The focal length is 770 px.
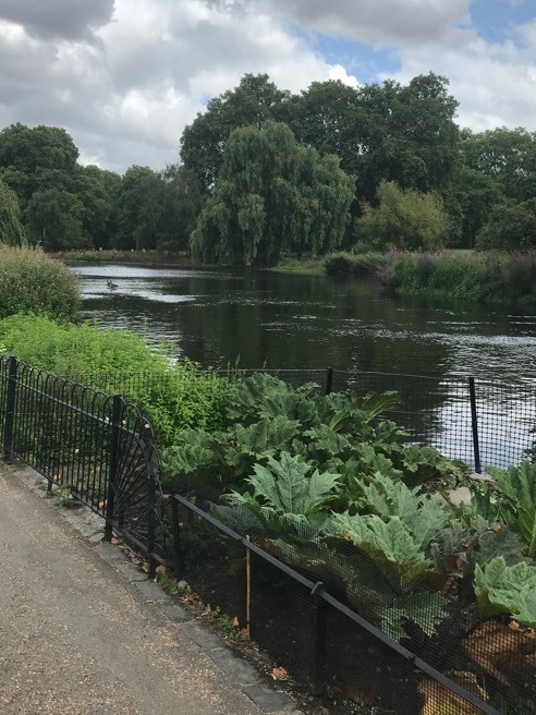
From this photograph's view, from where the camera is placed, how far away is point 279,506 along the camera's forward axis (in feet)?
14.3

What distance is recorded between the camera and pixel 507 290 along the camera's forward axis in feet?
133

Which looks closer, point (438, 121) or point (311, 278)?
point (311, 278)

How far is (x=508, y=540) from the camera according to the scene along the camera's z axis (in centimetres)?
407

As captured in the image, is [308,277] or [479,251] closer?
[479,251]

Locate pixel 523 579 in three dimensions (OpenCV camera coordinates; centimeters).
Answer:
(115, 100, 353)

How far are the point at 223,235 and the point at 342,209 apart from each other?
9.42m

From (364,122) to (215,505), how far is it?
73.1 m

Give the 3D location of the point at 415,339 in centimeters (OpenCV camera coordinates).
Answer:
(457, -56, 2399)

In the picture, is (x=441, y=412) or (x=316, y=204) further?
(x=316, y=204)

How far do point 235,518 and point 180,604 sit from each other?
59cm

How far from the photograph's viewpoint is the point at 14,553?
4.91 metres

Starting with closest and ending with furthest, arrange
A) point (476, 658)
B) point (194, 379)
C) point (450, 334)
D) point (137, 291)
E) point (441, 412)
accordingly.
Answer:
1. point (476, 658)
2. point (194, 379)
3. point (441, 412)
4. point (450, 334)
5. point (137, 291)

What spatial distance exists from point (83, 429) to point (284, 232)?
5342 cm

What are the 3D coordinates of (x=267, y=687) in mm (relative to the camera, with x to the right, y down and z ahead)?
(-3, 1465, 3487)

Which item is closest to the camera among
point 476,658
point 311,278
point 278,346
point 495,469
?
point 476,658

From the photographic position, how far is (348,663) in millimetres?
3516

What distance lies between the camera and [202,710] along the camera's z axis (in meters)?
3.27

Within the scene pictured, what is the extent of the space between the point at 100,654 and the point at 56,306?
429 inches

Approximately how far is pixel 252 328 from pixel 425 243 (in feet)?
127

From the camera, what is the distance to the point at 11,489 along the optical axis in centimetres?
620

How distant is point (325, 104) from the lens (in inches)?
2997

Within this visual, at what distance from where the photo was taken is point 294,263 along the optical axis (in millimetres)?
62582
